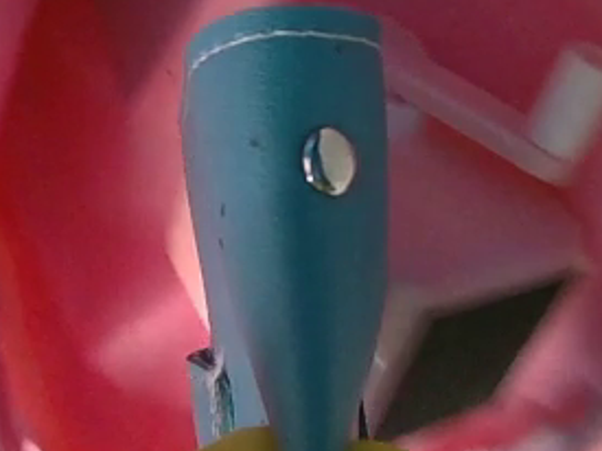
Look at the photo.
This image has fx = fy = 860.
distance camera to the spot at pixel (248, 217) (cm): 8.2
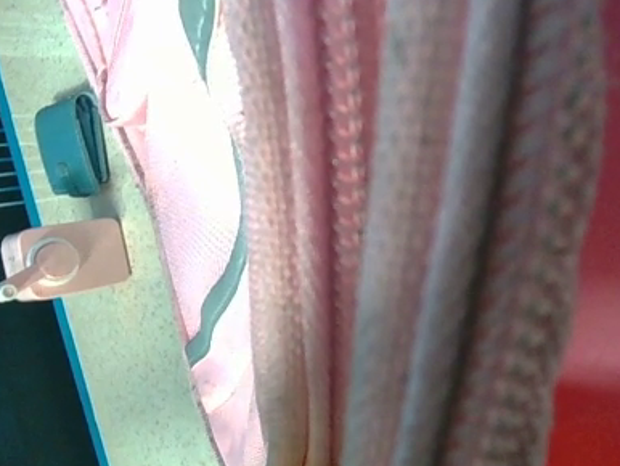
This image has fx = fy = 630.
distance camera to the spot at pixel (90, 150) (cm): 52.1
